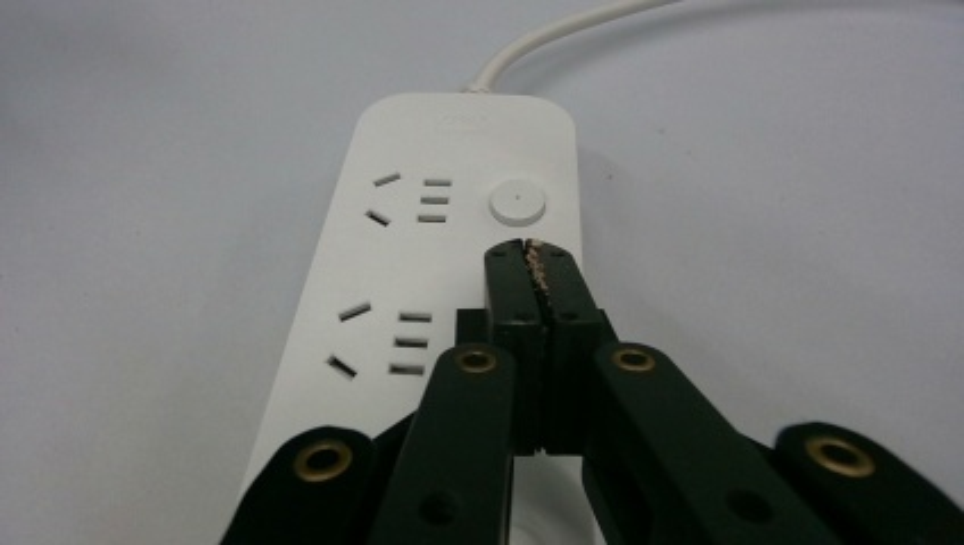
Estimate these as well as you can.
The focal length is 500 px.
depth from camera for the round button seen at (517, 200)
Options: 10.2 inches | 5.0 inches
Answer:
5.0 inches
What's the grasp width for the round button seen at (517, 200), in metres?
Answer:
0.014 metres
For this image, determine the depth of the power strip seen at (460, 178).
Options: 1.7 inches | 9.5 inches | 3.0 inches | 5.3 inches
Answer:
5.3 inches
